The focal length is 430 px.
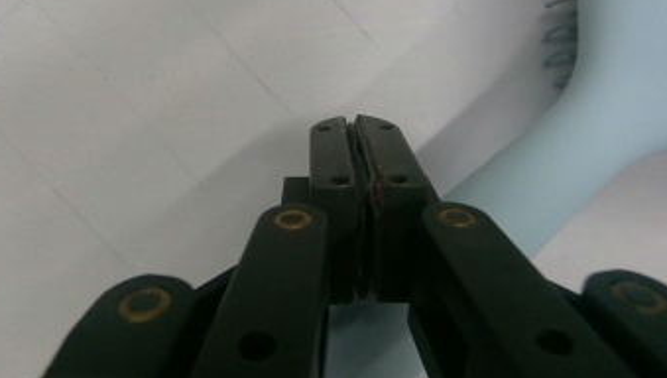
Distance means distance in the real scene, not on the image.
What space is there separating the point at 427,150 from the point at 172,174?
7.0cm

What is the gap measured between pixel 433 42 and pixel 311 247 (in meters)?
0.08

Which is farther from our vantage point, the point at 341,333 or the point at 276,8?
the point at 276,8

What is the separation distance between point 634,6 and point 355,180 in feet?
0.27

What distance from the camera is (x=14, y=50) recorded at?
112mm

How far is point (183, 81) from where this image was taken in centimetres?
11.5

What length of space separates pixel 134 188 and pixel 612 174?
0.12m

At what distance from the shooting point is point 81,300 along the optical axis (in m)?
0.11

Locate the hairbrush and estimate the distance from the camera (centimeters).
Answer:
(640, 71), 10.0 centimeters

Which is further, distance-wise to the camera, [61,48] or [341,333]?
[61,48]

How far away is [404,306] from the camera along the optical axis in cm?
8.7

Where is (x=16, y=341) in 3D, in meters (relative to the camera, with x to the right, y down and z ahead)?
(-0.084, 0.041, 0.112)

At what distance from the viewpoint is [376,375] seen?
0.293ft

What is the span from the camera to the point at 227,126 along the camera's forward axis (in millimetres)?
116

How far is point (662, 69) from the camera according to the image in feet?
0.33

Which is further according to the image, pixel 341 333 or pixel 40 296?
pixel 40 296

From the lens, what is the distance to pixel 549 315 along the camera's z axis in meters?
0.05

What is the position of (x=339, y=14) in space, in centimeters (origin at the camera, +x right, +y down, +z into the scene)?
(0.2, -4.8, 11.7)
